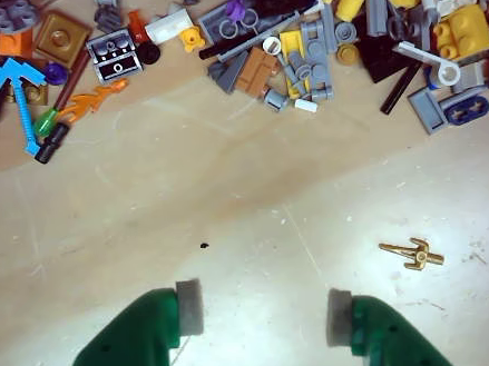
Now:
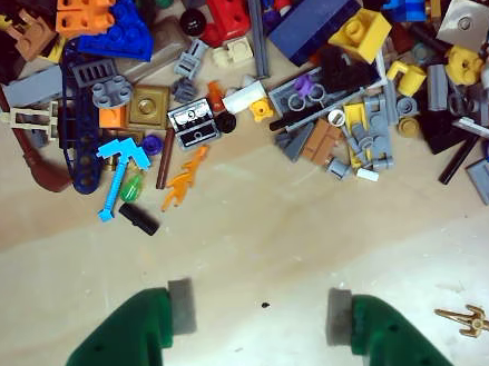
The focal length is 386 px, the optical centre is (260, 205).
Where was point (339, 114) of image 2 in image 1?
[274, 41]
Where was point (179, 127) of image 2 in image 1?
[99, 58]
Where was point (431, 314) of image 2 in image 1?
[375, 248]
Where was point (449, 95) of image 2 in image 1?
[389, 18]
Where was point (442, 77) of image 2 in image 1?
out of view
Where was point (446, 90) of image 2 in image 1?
[385, 13]
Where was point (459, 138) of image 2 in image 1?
[400, 65]
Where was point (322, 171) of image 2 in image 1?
[258, 104]
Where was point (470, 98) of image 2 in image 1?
[411, 22]
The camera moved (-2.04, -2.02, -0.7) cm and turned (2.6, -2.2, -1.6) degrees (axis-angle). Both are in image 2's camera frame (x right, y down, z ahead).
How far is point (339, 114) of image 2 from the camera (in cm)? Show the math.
Match in image 1: (274, 41)
Lens distortion: small
Corrected for the turn = (274, 41) rotated by (-2.6, 2.2, 1.6) degrees = (293, 62)
Parallax in y = 62 - 114 = -52 px
Pixels from centre = 62 - 205 = -143 px
Depth = (focal length · move down - pixels from centre · move ahead) / parallax = (386 · (-2.02) - (-143) · (-0.7)) / (-52) = (-779.72 - 100.1) / (-52) = -879.82 / (-52) = 16.9 cm
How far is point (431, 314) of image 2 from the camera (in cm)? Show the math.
Match in image 1: (375, 248)
Lens distortion: small
Corrected for the turn = (375, 248) rotated by (-2.6, 2.2, 1.6) degrees = (391, 270)
Parallax in y = 270 - 314 = -44 px
Pixels from centre = 270 - 205 = 65 px
Depth = (focal length · move down - pixels from centre · move ahead) / parallax = (386 · (-2.02) - 65 · (-0.7)) / (-44) = (-779.72 - (-45.5)) / (-44) = -734.22 / (-44) = 16.7 cm
